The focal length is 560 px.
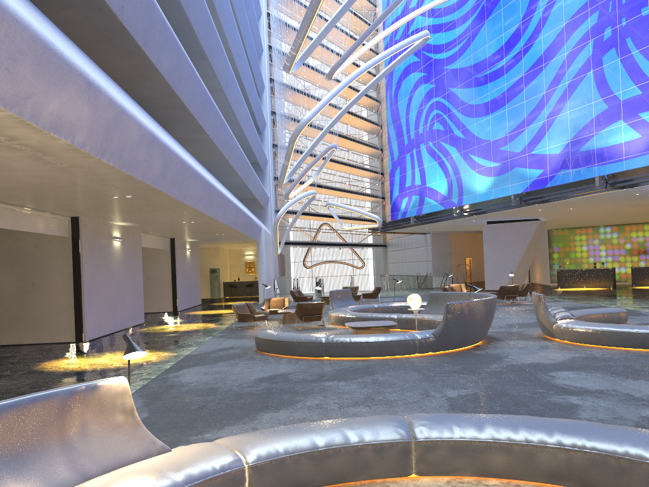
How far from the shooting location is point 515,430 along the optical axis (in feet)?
14.5

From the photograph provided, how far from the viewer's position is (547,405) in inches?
262

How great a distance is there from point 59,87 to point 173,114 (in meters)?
11.6

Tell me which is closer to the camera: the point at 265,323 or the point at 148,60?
the point at 148,60

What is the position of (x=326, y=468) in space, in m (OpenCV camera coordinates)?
(0.02, 1.59, 4.35)

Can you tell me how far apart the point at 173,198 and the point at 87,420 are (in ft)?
30.2

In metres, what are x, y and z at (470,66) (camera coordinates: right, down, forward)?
(8.11, -10.86, 31.18)

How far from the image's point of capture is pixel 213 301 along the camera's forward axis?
34201mm

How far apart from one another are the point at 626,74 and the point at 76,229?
2029cm

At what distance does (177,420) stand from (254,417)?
0.93m

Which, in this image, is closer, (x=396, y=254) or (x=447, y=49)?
(x=447, y=49)

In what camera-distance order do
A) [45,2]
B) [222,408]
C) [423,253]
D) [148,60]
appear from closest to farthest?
1. [222,408]
2. [45,2]
3. [148,60]
4. [423,253]

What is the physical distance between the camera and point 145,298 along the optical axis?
26.1 metres

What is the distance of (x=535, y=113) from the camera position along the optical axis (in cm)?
2635

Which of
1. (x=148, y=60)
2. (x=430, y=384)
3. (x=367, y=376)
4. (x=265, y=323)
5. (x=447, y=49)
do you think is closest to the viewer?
(x=430, y=384)

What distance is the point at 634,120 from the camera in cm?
2118

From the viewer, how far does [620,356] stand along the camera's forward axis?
32.0ft

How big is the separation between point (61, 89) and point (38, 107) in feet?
1.33

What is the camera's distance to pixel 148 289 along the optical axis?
2613 centimetres

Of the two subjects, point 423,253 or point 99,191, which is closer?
point 99,191

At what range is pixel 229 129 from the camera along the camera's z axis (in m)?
19.6

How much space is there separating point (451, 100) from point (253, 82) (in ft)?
38.5

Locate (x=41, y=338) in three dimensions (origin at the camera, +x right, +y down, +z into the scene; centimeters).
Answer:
(-771, 206, 1531)
